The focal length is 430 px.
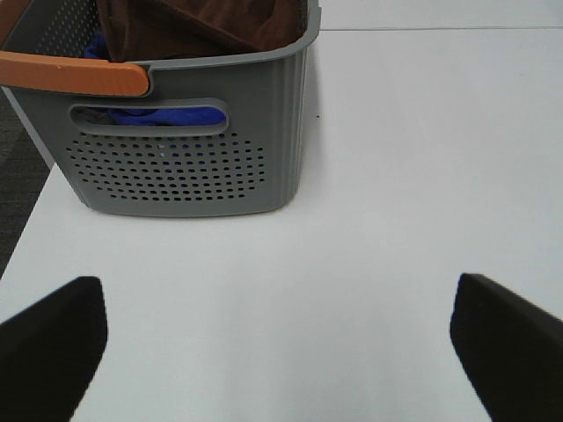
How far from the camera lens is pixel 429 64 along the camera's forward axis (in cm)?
63.8

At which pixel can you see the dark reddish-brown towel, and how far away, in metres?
(201, 25), 0.455 metres

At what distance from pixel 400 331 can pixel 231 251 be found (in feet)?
0.57

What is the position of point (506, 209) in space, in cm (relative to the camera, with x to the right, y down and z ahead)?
(23.8, 1.9, 46.1)

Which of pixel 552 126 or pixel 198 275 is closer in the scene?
pixel 198 275

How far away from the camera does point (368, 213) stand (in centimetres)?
46.1

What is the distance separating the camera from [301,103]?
0.38m

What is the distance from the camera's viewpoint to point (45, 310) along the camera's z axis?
0.311 ft

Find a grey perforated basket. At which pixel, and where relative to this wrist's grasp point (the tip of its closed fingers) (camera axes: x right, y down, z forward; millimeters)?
(189, 145), offset (-77, -71, 248)

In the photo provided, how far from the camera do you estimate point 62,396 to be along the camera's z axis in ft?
0.32

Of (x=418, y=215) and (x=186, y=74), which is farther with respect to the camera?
(x=418, y=215)

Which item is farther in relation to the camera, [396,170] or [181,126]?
[396,170]

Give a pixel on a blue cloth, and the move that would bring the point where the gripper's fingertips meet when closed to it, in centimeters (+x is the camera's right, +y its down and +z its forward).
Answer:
(154, 114), offset (-10.5, -9.6, 24.4)

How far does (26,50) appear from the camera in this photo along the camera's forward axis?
39.1cm

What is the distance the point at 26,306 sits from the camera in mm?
400

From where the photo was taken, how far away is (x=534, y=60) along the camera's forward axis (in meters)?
0.64

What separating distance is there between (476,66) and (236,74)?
458mm

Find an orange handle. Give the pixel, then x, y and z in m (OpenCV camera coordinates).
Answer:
(70, 72), at (-0.145, -0.083, 0.305)

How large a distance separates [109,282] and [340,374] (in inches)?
8.96

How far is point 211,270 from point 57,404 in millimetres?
326

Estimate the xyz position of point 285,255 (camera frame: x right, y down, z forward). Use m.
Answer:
(0.006, 0.063, 0.429)
